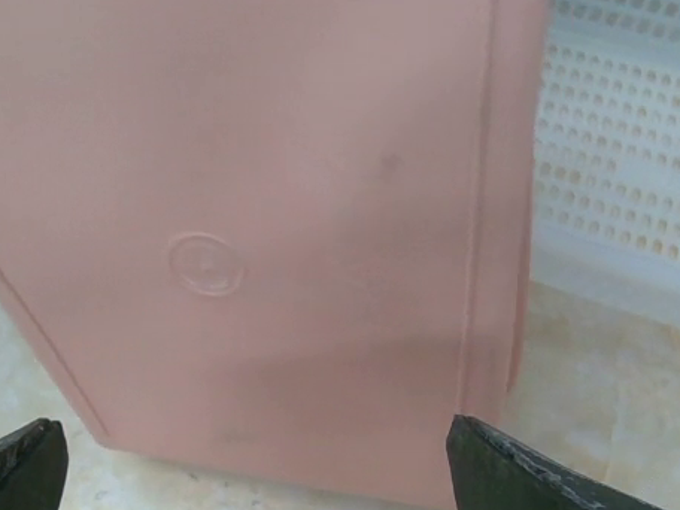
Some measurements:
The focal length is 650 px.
Q1. lateral delta fingertips to the pink container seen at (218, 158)
A1. About 1.0 centimeters left, I think.

Q2. Report the distance the pink container lies ahead of the fingertips along the gripper's heading.
A2. Approximately 6.6 centimeters.

